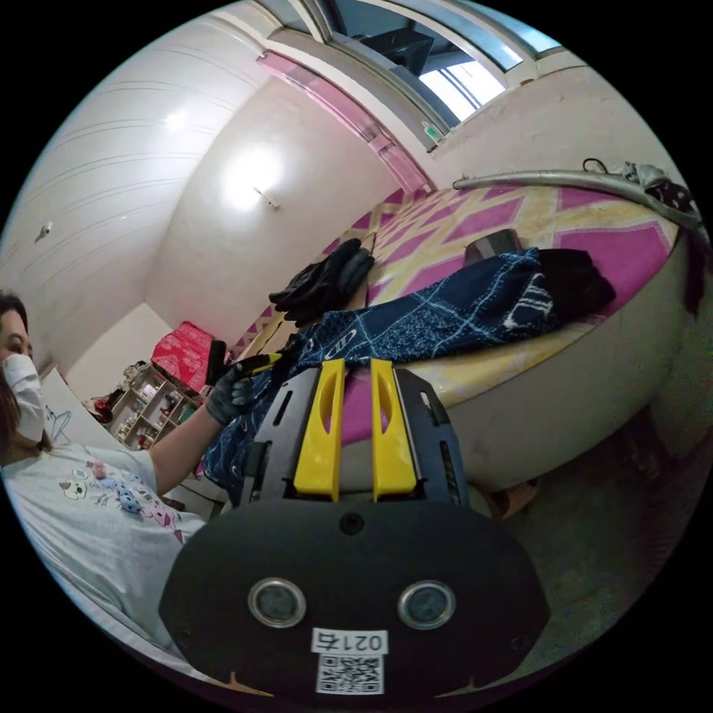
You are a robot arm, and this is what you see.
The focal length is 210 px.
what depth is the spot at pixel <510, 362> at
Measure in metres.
0.173
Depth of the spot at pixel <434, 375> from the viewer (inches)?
9.1
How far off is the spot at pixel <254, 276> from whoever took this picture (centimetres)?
229.9
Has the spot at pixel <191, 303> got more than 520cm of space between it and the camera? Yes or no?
no
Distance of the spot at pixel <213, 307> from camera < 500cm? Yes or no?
yes
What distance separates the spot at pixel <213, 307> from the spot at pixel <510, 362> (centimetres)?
342.2
